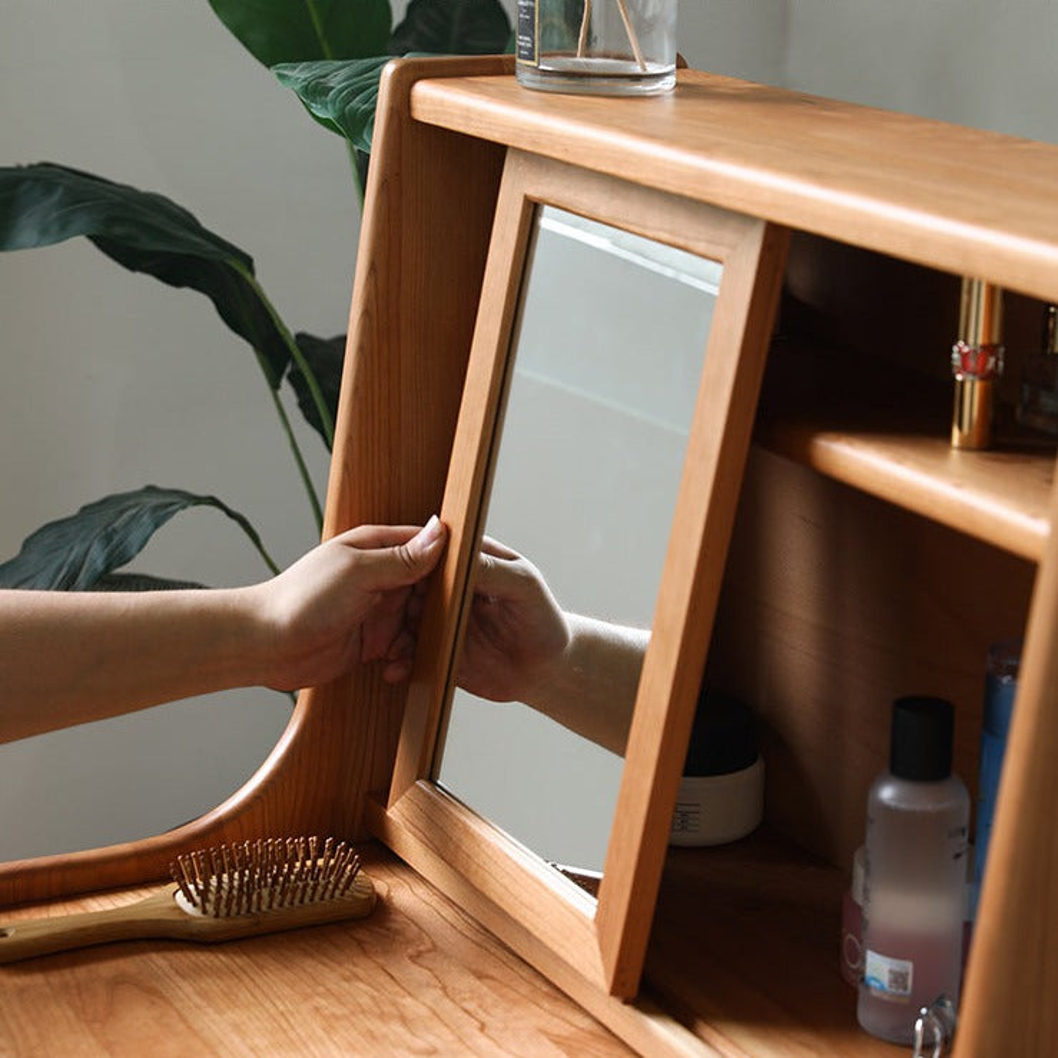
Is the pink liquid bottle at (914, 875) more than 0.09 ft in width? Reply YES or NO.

YES

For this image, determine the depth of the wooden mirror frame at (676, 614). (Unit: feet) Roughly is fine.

4 ft

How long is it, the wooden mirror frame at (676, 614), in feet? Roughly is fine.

1 ft

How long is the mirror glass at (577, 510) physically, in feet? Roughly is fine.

1 ft

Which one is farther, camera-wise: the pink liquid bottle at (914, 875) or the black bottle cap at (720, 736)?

the black bottle cap

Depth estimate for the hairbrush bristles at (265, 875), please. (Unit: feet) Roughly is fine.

4 ft

